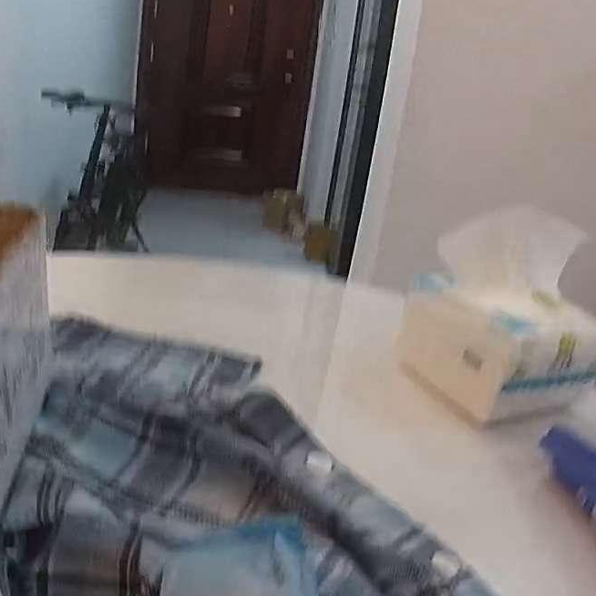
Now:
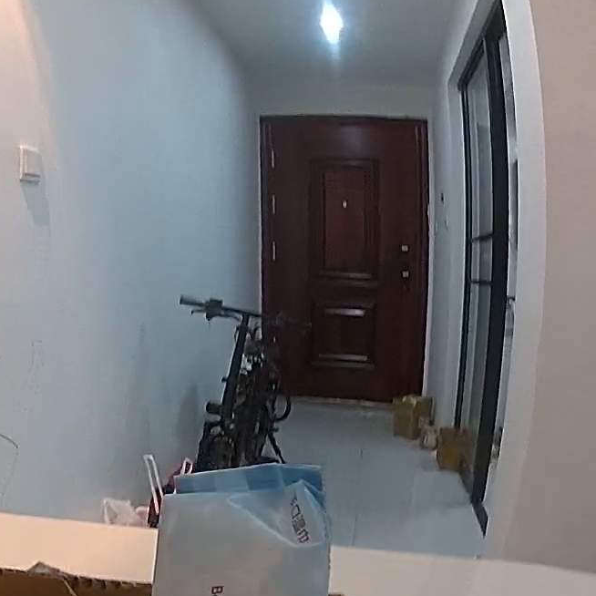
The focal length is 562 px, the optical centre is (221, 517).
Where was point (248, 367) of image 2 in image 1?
[109, 157]
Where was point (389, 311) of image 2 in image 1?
[268, 112]
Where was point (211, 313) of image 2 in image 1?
[73, 104]
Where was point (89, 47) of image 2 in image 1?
out of view
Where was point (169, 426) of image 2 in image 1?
hidden
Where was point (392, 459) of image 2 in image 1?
[258, 249]
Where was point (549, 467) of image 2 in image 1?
[402, 252]
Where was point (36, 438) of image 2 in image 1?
out of view
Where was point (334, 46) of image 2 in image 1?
out of view
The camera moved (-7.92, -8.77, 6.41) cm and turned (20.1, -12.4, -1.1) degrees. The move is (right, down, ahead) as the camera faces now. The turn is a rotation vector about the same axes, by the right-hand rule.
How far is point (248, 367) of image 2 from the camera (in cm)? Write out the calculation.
Match in image 1: (109, 157)
Lens distortion: too large to triangulate
Depth ≈ 242.9 cm
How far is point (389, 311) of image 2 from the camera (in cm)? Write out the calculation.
Match in image 1: (268, 112)
Lens distortion: too large to triangulate
Depth ≈ 368.4 cm
